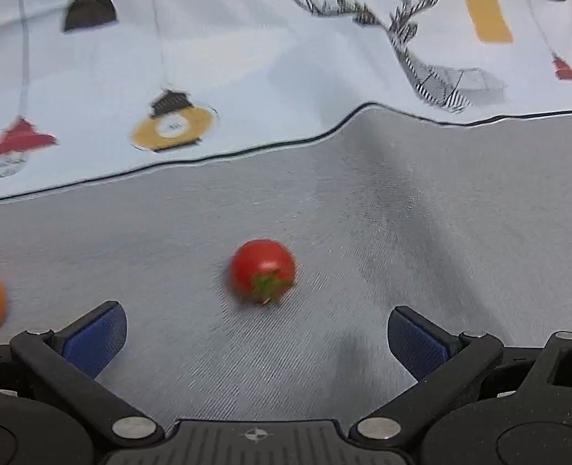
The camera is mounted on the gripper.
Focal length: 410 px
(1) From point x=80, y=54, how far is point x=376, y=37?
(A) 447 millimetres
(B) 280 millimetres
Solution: B
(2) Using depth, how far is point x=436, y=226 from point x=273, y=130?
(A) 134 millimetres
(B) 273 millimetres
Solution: A
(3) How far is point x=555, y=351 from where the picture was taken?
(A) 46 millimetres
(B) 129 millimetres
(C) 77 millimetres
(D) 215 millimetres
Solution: C
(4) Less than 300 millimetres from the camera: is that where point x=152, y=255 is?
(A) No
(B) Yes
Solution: B
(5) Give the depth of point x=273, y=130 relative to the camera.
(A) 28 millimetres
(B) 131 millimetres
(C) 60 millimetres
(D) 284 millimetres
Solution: D
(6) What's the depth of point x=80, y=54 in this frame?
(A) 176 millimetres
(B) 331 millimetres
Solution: B
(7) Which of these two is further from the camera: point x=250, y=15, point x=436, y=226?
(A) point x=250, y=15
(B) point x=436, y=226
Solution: A
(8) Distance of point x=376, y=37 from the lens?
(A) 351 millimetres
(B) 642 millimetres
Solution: A
